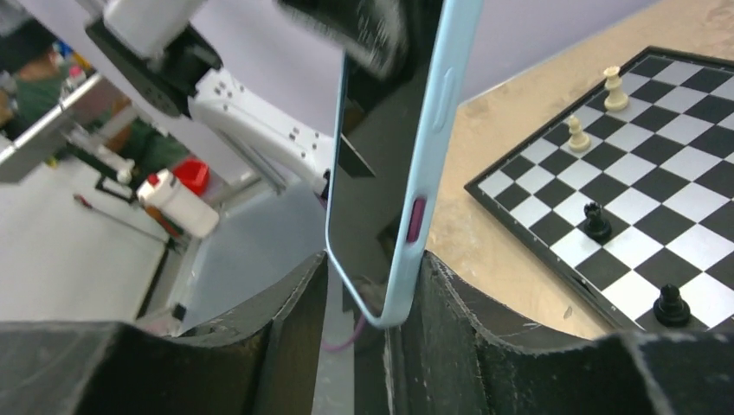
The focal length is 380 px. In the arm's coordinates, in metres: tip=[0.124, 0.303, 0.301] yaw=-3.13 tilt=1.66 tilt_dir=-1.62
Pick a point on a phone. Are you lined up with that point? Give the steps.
Phone: pixel (403, 104)
Spot straight below the gripper: (372, 282)
Gap right in the picture: about 0.041 m
Gap up in the picture: about 0.025 m
Picture right, in the arm's axes = (cos(yaw), sin(yaw)) = (cos(-3.13), sin(-3.13)) = (-1.000, -0.012)
Picture up, in the arm's axes = (-sin(yaw), cos(yaw)) = (0.012, -1.000)
Move = gap right * picture right + gap up * picture up = 0.041 * (-1.000, -0.012) + 0.025 * (0.012, -1.000) = (-0.041, -0.025) m
Goal = tip + move = (0.124, 0.303) + (-0.041, -0.025) = (0.083, 0.278) m
Length of the move = sqrt((-0.041)^2 + (-0.025)^2) = 0.048 m
Lined up (within 0.02 m)? 0.048 >= 0.02, so no
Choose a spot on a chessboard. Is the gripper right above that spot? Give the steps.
Chessboard: pixel (653, 168)
Spot straight below the gripper: (372, 282)
Gap right in the picture: about 0.209 m
Gap up in the picture: about 0.233 m
Picture right, in the arm's axes = (cos(yaw), sin(yaw)) = (cos(-3.13), sin(-3.13)) = (-1.000, -0.012)
Picture up, in the arm's axes = (-sin(yaw), cos(yaw)) = (0.012, -1.000)
Move = gap right * picture right + gap up * picture up = 0.209 * (-1.000, -0.012) + 0.233 * (0.012, -1.000) = (-0.206, -0.236) m
Goal = tip + move = (0.124, 0.303) + (-0.206, -0.236) = (-0.082, 0.067) m
Length of the move = sqrt((-0.206)^2 + (-0.236)^2) = 0.313 m
Lined up (within 0.02 m)? 0.313 >= 0.02, so no
